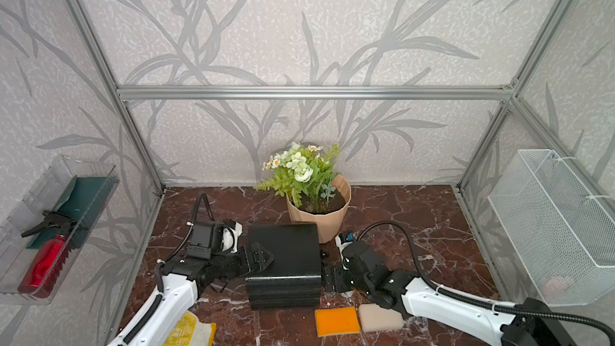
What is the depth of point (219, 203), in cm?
117.9
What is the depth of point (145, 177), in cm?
118.3
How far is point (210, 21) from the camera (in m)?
0.832
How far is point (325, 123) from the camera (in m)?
1.073
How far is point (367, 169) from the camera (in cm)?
122.6
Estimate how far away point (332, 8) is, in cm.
81.0
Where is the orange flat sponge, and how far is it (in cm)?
(334, 321), 88.7 cm
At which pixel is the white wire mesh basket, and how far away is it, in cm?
(572, 248), 63.6 cm
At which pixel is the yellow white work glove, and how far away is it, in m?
(189, 334), 0.864 m
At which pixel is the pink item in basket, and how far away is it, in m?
(552, 289), 0.728 m
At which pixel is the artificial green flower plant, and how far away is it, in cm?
(307, 174), 83.7 cm
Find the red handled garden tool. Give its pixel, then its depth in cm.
(40, 279), 56.8 cm
